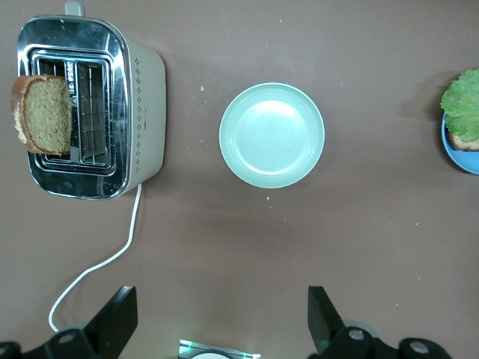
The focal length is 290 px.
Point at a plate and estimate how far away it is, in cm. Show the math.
Position in the image: (272, 127)
Edges: (219, 135), (324, 135)
Size in pixels = 324 - 219 = 105 px
Actual size ≈ 19.8 cm
Depth = focal length * actual size / size in pixels = 290 * 19.8 / 105 = 54.7 cm
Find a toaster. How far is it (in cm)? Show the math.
Position in the image: (114, 74)
Edges: (89, 18), (96, 198)
Size in pixels = sqrt((96 - 89)^2 + (198 - 18)^2) = 180 px
Actual size ≈ 24.2 cm
Depth = focal length * actual size / size in pixels = 290 * 24.2 / 180 = 39.0 cm
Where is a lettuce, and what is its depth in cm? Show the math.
Position in the image: (459, 102)
Edges: (459, 75), (459, 136)
Size in pixels = 136 - 75 = 61 px
Actual size ≈ 10.6 cm
Depth = focal length * actual size / size in pixels = 290 * 10.6 / 61 = 50.4 cm
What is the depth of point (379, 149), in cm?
56.7
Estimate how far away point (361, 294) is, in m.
0.644
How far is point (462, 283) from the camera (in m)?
0.624
